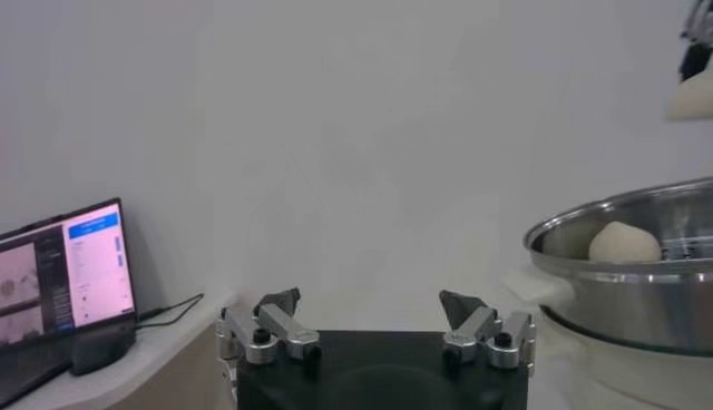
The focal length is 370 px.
Any idea how far the spot at pixel column 475, row 39 is from the laptop at column 66, row 279?

Estimated: 0.935m.

Any idea how far the spot at pixel column 56, row 225 is from the spot at pixel column 402, row 18?

Estimated: 0.818m.

Any idea how far the spot at pixel column 40, row 352 is from the spot at pixel column 486, row 137?

Estimated: 0.908m.

Any idea how far the spot at pixel column 55, row 333 is from the spot at pixel column 646, row 285?

Estimated: 0.977m.

Checking: how far is the spot at pixel column 646, row 285 from my camera right now?

The camera is 0.279m from the spot at pixel column 646, row 285.

How far is the laptop at column 66, row 279 from me, looking through this camera?

Depth: 0.743m.

